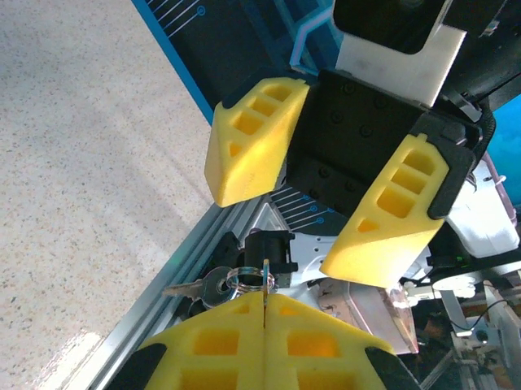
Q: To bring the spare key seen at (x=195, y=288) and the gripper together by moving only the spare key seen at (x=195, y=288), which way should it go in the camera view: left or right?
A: right
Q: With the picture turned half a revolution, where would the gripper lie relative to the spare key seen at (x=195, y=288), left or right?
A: left
